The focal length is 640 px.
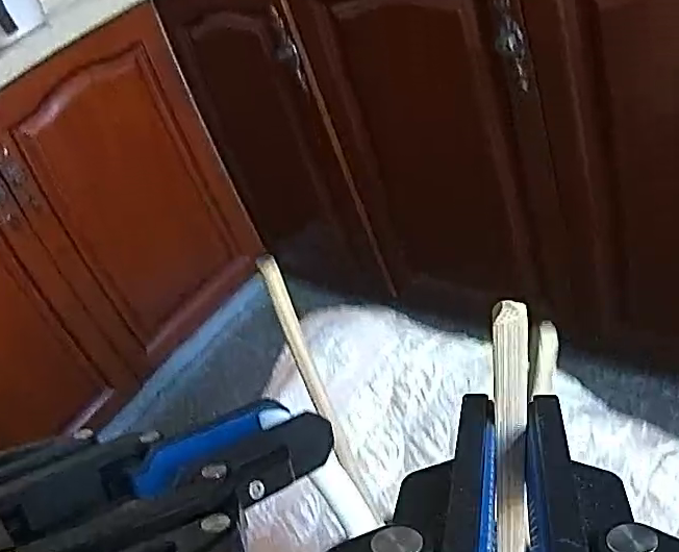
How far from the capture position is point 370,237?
1.181 metres

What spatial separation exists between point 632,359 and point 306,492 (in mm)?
723

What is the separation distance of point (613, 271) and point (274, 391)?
22.81 inches

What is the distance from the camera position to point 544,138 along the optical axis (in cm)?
77.6

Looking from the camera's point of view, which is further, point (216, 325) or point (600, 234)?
point (216, 325)

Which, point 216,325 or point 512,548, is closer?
point 512,548

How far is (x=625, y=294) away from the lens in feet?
2.825

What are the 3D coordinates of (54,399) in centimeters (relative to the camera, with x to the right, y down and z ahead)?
(-59.1, 24.6, 120.9)

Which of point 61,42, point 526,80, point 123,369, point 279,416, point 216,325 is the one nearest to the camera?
point 279,416

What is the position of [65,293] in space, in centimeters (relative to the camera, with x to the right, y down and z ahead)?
(-54.3, 3.6, 118.4)

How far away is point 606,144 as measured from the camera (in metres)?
0.719

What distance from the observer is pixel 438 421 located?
0.366 metres

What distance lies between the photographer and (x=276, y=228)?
1420 mm

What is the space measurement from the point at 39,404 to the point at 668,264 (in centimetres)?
115.8

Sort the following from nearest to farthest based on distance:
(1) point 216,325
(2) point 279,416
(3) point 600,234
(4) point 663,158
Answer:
(2) point 279,416, (4) point 663,158, (3) point 600,234, (1) point 216,325

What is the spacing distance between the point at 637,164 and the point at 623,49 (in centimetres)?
15.3

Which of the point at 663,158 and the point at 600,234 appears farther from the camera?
the point at 600,234

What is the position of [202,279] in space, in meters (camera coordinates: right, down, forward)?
(-0.308, 0.009, 1.422)

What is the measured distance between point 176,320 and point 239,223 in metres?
0.258

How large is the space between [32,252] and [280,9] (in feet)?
2.063

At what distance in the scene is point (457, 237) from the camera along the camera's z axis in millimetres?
1022

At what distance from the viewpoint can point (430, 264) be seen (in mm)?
1120

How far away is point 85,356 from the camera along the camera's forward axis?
1.243 m
